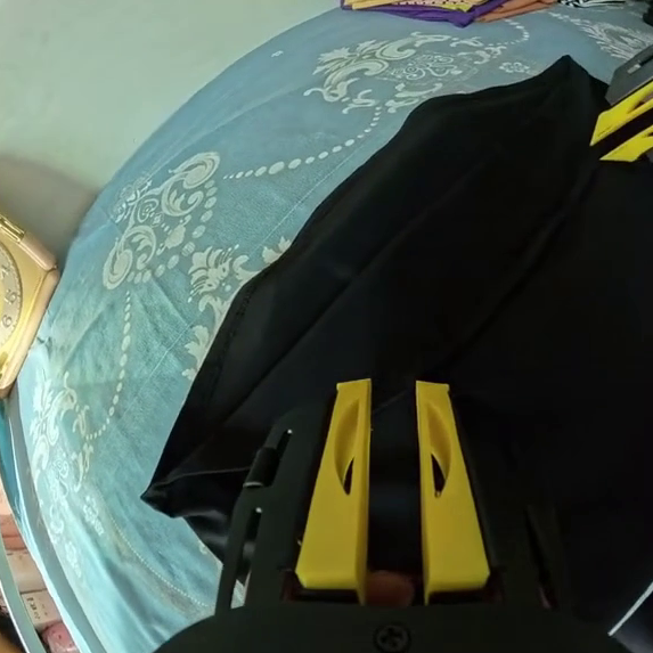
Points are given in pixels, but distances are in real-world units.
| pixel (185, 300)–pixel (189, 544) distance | 286 millimeters |
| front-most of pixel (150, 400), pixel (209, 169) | pixel (150, 400) |
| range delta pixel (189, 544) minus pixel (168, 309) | -135 millimeters |
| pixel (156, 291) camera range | 439 millimeters |
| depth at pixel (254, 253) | 378 millimeters |
